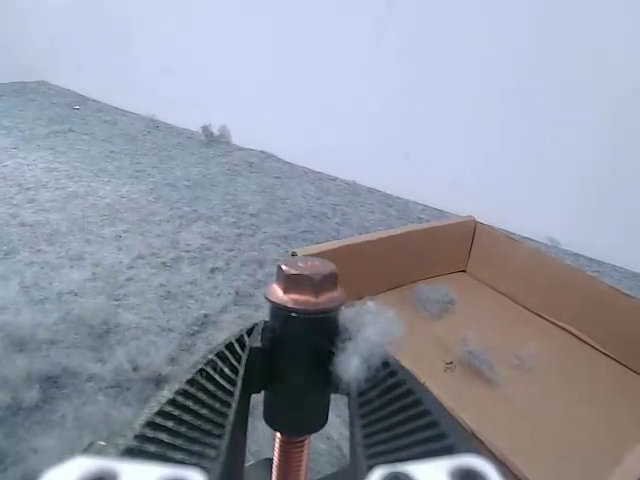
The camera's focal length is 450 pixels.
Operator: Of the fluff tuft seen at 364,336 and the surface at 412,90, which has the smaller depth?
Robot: the fluff tuft seen at 364,336
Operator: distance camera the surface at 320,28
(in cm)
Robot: approx. 41.4cm
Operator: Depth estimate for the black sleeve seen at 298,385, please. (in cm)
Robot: approx. 11.1cm
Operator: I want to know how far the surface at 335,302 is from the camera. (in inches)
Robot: approx. 4.3in
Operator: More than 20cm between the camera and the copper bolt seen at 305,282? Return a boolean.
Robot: false
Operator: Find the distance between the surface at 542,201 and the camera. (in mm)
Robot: approx. 378mm
